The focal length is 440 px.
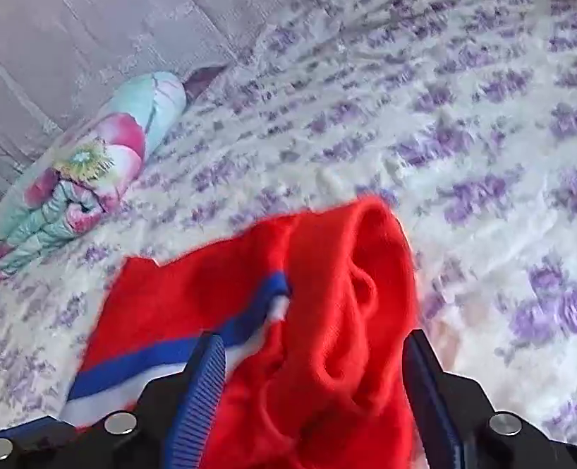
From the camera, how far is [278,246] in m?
0.200

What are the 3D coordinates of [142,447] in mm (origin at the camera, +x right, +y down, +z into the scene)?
(-28, 40, 73)

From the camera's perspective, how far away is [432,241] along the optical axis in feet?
0.719

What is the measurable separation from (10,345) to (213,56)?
70.4 cm

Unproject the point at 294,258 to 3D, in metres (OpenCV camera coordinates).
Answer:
(0.003, 0.010, 0.191)

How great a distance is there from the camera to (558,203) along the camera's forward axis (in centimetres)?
19.0

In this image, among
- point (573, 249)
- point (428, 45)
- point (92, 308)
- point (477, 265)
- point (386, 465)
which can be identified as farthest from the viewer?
point (428, 45)

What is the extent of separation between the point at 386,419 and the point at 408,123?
10.78 inches

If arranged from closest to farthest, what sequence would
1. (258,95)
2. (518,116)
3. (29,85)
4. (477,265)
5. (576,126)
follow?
(477,265) → (576,126) → (518,116) → (258,95) → (29,85)

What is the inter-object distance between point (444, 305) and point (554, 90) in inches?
8.65

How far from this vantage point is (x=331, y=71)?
615mm

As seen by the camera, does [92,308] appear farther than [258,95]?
No

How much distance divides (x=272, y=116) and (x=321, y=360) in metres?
0.488

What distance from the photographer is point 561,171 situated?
207mm

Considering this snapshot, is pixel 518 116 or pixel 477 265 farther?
pixel 518 116

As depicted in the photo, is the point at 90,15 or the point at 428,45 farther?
the point at 90,15

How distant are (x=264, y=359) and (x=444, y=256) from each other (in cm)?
10.4

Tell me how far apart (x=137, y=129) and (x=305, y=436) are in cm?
65.5

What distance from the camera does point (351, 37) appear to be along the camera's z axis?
25.74 inches

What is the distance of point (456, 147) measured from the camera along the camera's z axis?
28.5cm

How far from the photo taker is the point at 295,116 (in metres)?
0.528

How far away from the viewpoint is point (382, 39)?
59.1cm

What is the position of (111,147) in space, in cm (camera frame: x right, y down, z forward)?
(-27.3, -13.2, 62.2)
